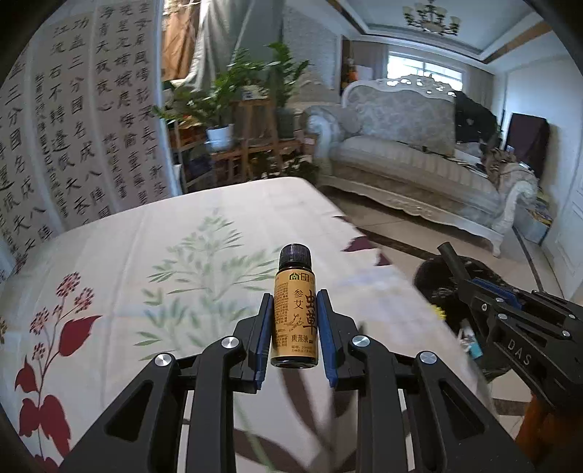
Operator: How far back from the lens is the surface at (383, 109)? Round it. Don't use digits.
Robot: Five feet.
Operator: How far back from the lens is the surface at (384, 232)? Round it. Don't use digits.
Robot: Five feet.
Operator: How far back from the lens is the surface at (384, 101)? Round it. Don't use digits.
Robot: Five feet.
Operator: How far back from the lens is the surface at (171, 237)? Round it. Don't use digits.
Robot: One foot.
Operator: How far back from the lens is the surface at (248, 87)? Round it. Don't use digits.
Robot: Three feet.
